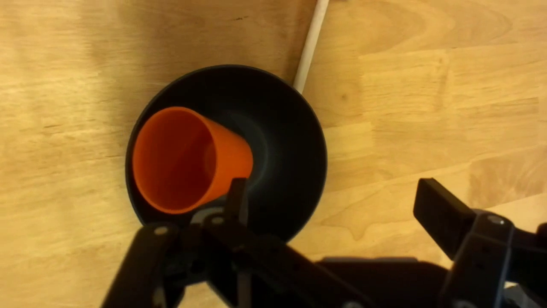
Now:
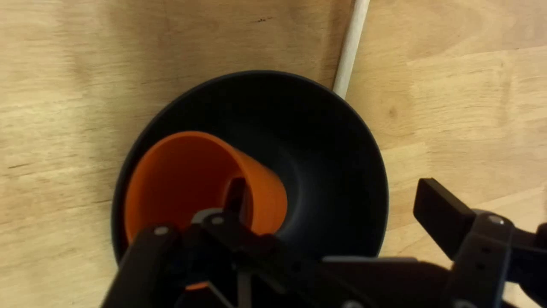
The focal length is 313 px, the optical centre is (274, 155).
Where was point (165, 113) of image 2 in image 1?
[161, 93]
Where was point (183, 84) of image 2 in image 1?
[176, 68]
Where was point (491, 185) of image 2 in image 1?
[425, 159]
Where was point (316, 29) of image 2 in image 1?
[283, 27]
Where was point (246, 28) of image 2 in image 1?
[226, 24]
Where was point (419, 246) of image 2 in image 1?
[363, 204]
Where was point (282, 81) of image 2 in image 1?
[248, 72]
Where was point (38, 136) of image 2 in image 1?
[65, 104]
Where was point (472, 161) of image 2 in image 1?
[409, 139]
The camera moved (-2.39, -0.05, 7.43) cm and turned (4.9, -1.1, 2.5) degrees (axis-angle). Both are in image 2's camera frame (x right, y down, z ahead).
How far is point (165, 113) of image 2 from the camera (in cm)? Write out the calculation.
Same point in image 1: (161, 93)
Lens distortion: small
Without the rotation = (161, 93) rotated by (-4.9, 1.1, -2.5) degrees = (167, 125)
Shift in y = 125 - 113 = 12 px
Pixels from centre = 125 - 155 = -30 px
Depth = (focal length × move down - pixels from centre × move ahead) / shift = (313 × (-0.05) - (-30) × 7.43) / 12 = (-15.65 - (-222.9)) / 12 = 207.25 / 12 = 17.3 cm
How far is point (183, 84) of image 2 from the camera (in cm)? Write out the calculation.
Same point in image 1: (176, 68)
Lens distortion: small
Without the rotation = (176, 68) rotated by (-4.9, 1.1, -2.5) degrees = (181, 101)
Shift in y = 101 - 84 = 17 px
Pixels from centre = 101 - 155 = -54 px
Depth = (focal length × move down - pixels from centre × move ahead) / shift = (313 × (-0.05) - (-54) × 7.43) / 17 = (-15.65 - (-401.22)) / 17 = 385.57 / 17 = 22.7 cm
